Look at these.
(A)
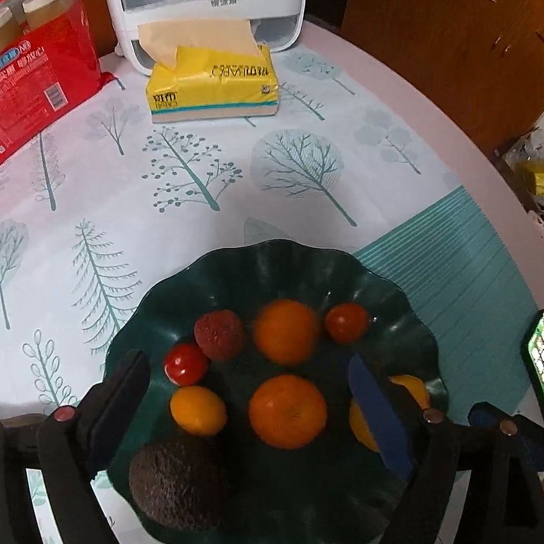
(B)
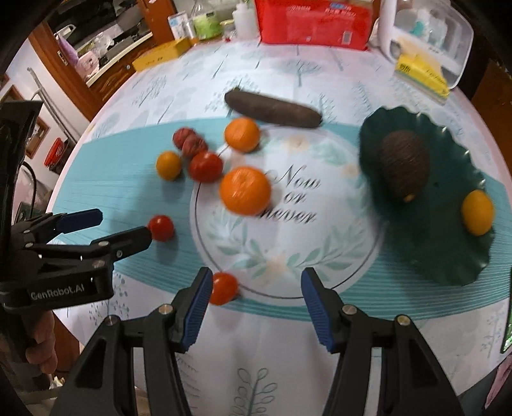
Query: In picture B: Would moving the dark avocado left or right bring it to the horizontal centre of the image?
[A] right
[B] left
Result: B
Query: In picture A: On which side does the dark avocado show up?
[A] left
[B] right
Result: A
